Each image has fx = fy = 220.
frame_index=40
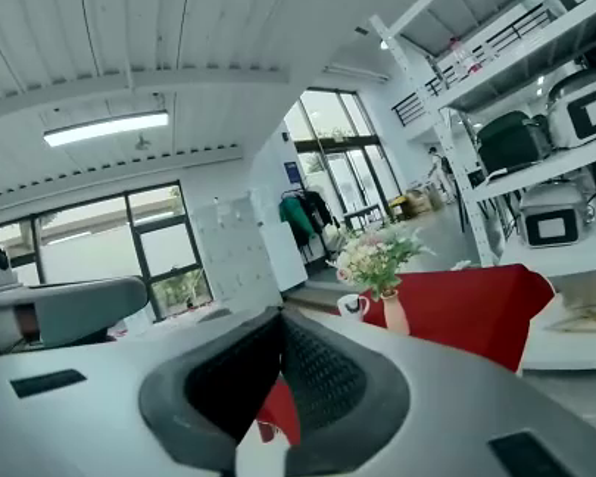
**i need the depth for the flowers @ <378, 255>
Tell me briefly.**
About 50.2 centimetres.

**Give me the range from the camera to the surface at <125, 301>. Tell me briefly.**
I'd estimate 13.2 centimetres.

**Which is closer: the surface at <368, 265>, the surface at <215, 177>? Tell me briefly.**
The surface at <368, 265> is closer.

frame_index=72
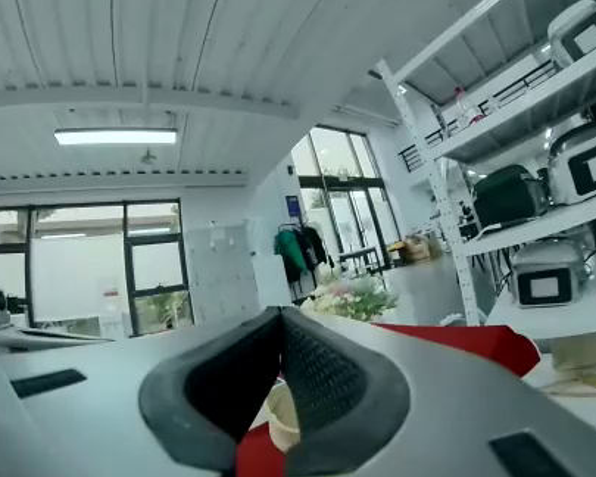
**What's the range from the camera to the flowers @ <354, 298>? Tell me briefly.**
Approximately 49.7 centimetres.

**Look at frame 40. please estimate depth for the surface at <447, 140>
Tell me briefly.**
Close to 80.3 centimetres.

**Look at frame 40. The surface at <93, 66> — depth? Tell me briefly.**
It's about 104.8 centimetres away.

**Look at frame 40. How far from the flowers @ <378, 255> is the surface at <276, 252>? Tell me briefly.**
Around 306.2 centimetres, point to point.

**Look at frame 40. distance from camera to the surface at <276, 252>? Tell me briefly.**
It's about 351.2 centimetres away.

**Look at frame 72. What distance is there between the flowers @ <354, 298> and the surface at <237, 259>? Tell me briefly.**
~301.1 centimetres

